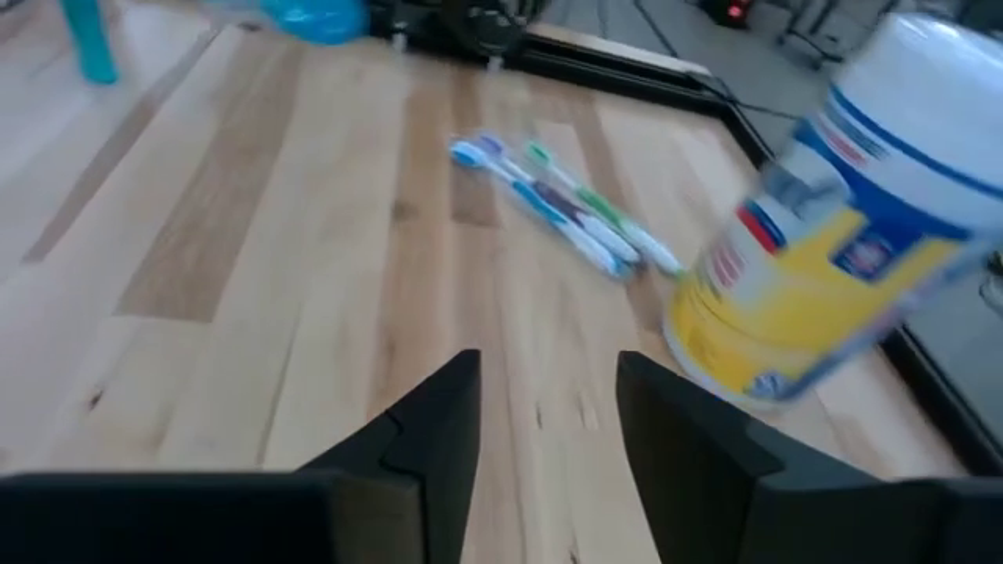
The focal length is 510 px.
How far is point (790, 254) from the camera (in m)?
0.260
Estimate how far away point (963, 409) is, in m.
0.363
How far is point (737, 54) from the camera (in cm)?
394.3
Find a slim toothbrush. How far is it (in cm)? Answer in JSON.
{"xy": [467, 154], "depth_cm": 43.1}
